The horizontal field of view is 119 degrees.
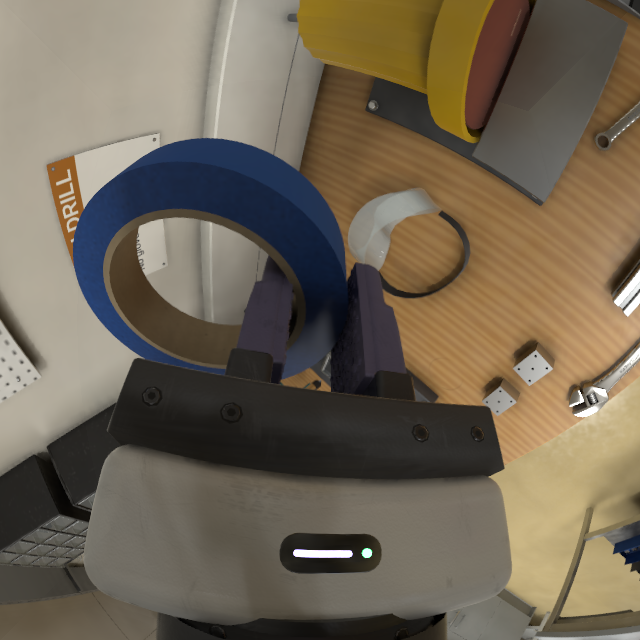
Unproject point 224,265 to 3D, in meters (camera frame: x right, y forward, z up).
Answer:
(-0.182, 0.565, 0.104)

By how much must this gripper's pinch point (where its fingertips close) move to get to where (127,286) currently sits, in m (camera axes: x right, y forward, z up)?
(-0.082, -0.015, 0.002)

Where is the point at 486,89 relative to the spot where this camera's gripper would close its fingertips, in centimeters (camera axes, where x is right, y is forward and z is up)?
(13.8, 4.6, 17.6)

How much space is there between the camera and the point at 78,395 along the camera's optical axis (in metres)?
0.495

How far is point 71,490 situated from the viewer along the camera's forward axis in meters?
0.435

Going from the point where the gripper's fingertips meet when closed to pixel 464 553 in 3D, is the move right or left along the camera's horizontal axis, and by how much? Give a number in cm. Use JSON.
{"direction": "right", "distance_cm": 3.2}

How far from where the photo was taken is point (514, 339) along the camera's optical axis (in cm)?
39.6

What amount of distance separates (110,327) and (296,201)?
105 mm

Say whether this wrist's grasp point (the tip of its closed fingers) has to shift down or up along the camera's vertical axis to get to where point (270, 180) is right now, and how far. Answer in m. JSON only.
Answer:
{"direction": "up", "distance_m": 0.026}

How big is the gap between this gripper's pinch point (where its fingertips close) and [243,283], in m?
0.546

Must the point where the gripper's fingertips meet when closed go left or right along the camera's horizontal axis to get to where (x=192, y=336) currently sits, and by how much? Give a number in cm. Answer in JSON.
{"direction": "left", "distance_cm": 6.2}

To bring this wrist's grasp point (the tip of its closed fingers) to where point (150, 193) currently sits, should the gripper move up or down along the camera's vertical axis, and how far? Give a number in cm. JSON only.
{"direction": "up", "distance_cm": 2.4}

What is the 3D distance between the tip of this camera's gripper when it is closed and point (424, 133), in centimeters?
34.5

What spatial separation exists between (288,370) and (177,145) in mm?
103

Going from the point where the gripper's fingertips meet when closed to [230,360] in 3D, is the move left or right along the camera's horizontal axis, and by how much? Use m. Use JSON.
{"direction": "left", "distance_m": 0.021}

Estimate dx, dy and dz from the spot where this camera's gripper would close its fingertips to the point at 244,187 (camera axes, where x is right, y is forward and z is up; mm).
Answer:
(-19, -55, 23)

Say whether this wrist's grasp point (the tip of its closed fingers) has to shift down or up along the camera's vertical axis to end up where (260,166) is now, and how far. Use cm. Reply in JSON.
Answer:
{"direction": "up", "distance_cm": 3.2}

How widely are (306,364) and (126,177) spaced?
10.2cm

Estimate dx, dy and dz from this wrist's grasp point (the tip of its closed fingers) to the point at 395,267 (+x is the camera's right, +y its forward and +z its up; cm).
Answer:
(12.7, 36.5, 7.4)

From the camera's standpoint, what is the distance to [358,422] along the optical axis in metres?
0.066
